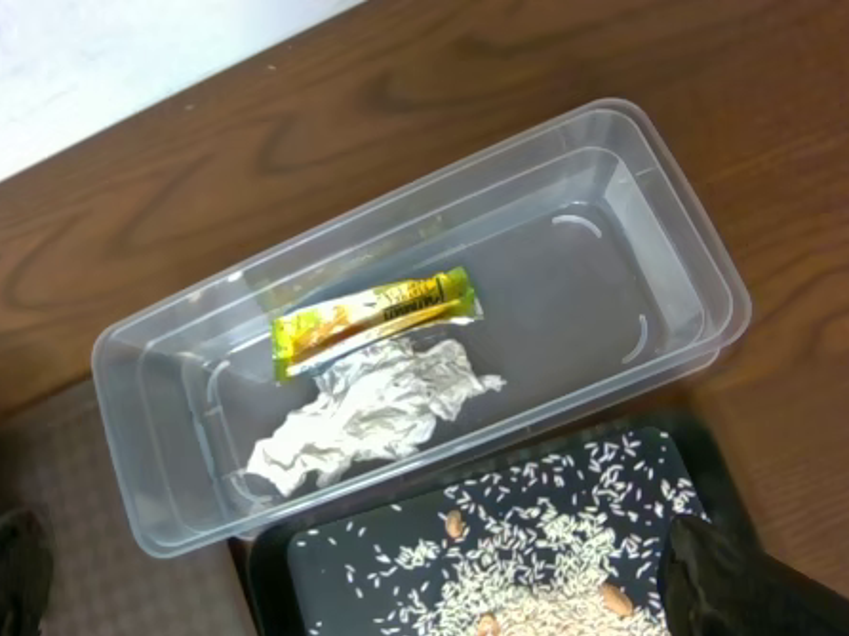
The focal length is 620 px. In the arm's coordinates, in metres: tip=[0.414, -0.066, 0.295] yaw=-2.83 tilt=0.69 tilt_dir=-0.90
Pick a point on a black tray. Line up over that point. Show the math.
Black tray: at (362, 511)
Going straight down, the gripper lands at: (484, 497)
Offset right in the picture ≈ -0.076 m
Offset up in the picture ≈ -0.010 m
Picture right, in the arm's axes = (cos(yaw), sin(yaw)) = (cos(-2.83), sin(-2.83)) = (-0.952, -0.307)
Picture up, in the arm's axes = (-sin(yaw), cos(yaw)) = (0.307, -0.952)
Move = offset right · picture right + offset up · picture up = -0.076 · (-0.952, -0.307) + (-0.010) · (0.307, -0.952) = (0.069, 0.033) m
Target = tip + move = (0.414, -0.066) + (0.069, 0.033) = (0.483, -0.033) m
Length of the move = √(0.069² + 0.033²) = 0.076 m
Lined up before moving (within 0.02 m)? 0.076 ≥ 0.02, so no
